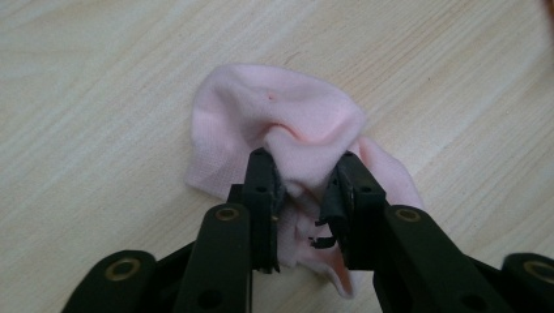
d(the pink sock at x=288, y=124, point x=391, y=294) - 2.2 in
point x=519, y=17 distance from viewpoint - 5.3 in
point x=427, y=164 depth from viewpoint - 4.8 in
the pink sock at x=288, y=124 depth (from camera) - 3.6 in
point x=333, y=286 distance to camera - 4.2 in
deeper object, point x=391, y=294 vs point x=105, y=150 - point x=105, y=150
